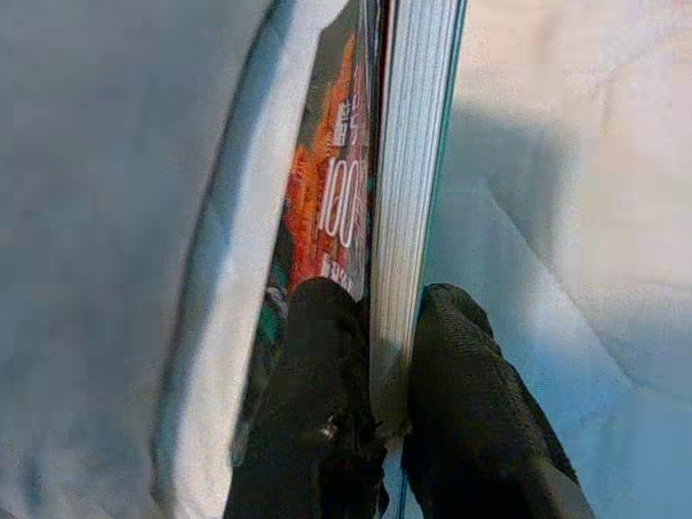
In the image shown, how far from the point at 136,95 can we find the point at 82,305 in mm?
101

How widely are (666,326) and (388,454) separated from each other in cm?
12.0

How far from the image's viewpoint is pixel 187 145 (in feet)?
0.80

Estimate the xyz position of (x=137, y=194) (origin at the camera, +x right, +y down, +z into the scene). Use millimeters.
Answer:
(-99, -31, 221)

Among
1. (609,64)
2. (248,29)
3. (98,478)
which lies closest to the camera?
(609,64)

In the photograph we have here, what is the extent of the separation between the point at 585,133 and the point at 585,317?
0.07 m

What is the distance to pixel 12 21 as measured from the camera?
19.5cm

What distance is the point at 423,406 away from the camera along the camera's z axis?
2.78 inches

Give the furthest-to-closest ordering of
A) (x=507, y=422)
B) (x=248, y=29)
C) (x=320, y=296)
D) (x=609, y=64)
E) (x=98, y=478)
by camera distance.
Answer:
1. (x=248, y=29)
2. (x=98, y=478)
3. (x=609, y=64)
4. (x=320, y=296)
5. (x=507, y=422)

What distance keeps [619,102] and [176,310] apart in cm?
22.8

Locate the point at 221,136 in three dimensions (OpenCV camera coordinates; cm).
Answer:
(-7.1, -7.0, 26.6)

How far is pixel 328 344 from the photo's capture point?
2.80 inches

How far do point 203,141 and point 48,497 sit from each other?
184mm

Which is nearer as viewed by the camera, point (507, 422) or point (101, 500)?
point (507, 422)

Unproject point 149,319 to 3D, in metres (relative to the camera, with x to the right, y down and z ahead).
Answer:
(-0.098, 0.030, 0.230)

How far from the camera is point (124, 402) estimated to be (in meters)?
0.22

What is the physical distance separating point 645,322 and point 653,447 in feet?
0.12

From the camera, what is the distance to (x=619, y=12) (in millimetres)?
185

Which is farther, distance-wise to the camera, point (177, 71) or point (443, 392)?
point (177, 71)

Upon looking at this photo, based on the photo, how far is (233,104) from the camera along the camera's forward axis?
0.28m

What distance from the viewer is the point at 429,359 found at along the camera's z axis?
7.2 centimetres

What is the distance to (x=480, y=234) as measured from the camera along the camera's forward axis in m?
0.19

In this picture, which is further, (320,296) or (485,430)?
(320,296)
